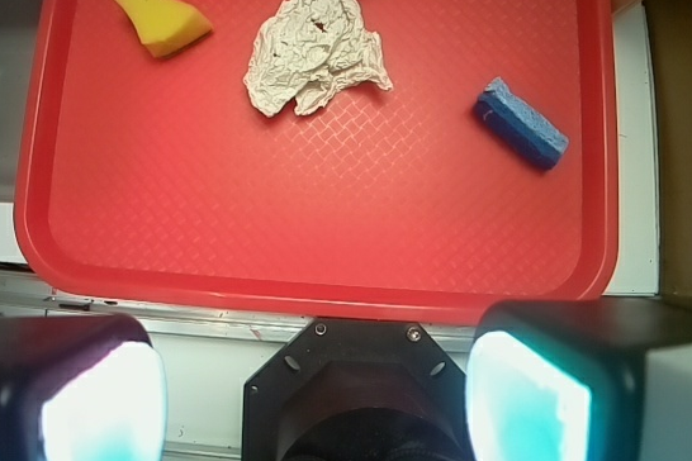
- The length of the sponge @ 507,115 is what?
1. 11 cm
2. 7 cm
3. 4 cm
4. 2 cm
- 2
- Am I right that the sponge @ 507,115 is wider than 1 cm?
1. Yes
2. No
- 1
